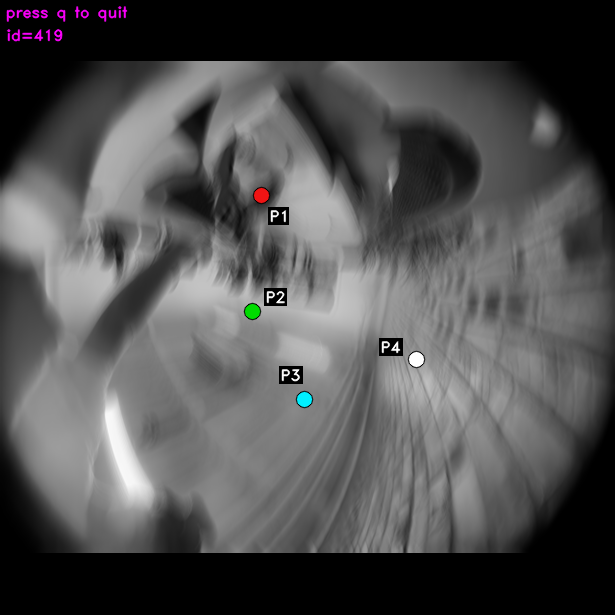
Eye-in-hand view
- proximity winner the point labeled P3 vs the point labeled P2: the point labeled P3
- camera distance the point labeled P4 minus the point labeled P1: 0.223 meters
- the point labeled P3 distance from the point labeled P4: 2.054 meters
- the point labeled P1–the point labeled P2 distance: 4.841 meters
